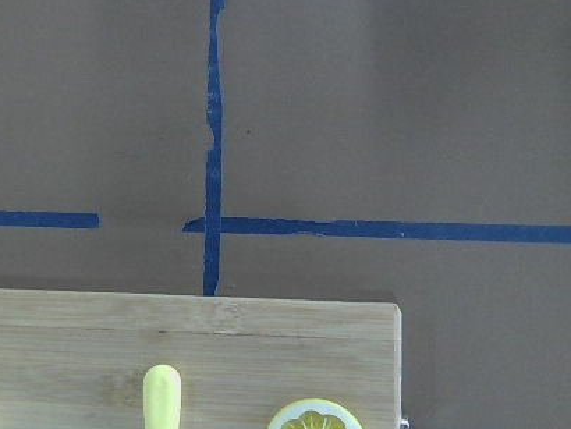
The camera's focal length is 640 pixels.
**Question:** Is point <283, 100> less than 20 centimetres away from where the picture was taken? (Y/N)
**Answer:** N.

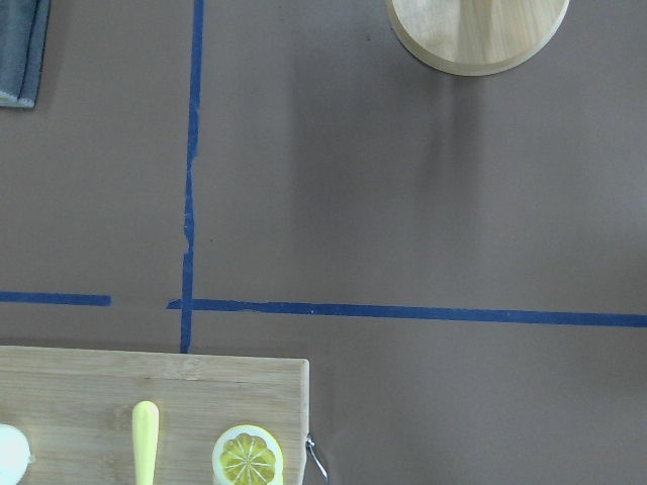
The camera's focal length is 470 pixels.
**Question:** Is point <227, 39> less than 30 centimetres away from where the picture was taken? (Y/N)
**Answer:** N.

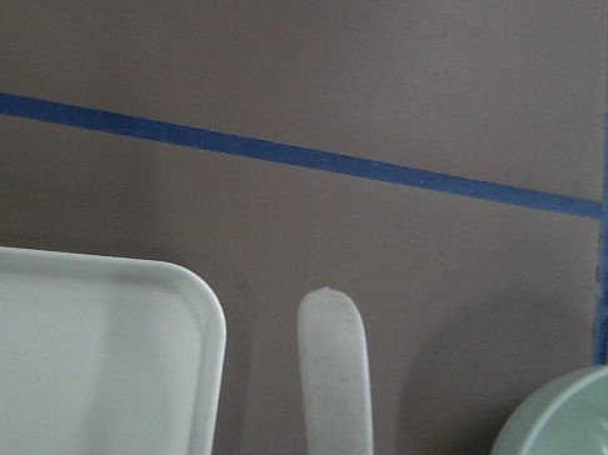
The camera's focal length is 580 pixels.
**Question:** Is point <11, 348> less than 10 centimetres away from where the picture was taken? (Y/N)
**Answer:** N.

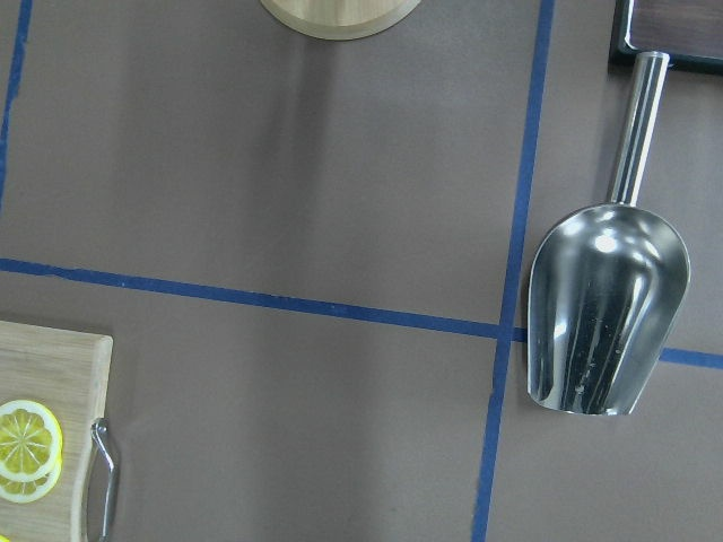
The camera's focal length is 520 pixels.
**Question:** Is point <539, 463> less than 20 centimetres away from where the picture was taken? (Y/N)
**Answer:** N.

